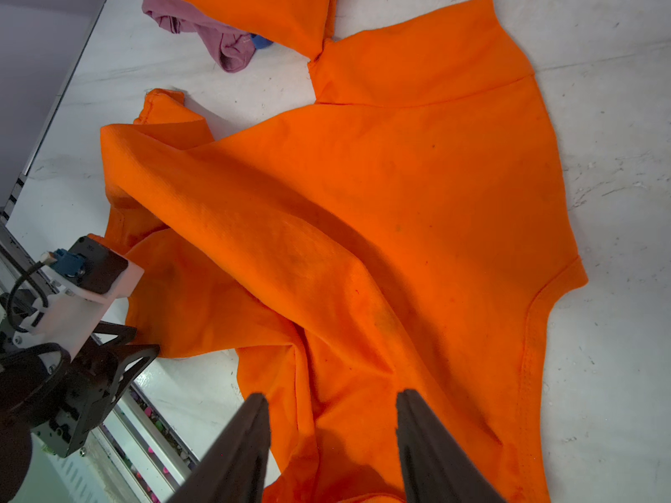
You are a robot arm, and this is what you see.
Question: Lateral shift needed to align the end effector with the cloth at pixel (x=355, y=242)? Tell me briefly.
Answer: Something like 21mm right.

Question: Ignoring left-right and up-down, how far ahead of the fingers along the gripper's pointing direction is the cloth at pixel (x=355, y=242)? Tell me briefly.
Answer: The cloth at pixel (x=355, y=242) is 166mm ahead.

